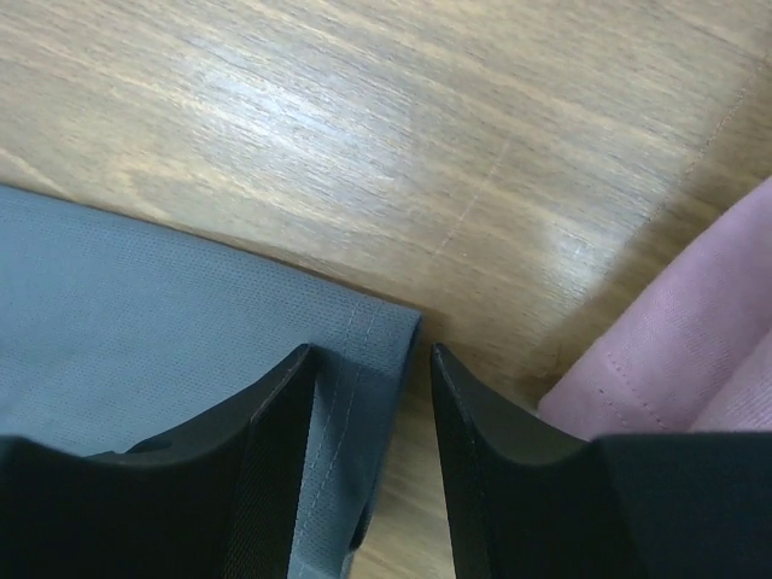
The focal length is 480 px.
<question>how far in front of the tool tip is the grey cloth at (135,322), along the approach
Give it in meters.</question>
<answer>In the gripper's forward direction, the gap from the tips to the grey cloth at (135,322) measures 0.020 m.</answer>
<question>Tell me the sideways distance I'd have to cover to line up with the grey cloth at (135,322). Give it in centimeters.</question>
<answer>The sideways correction needed to align the end effector with the grey cloth at (135,322) is 8.5 cm to the left.</answer>
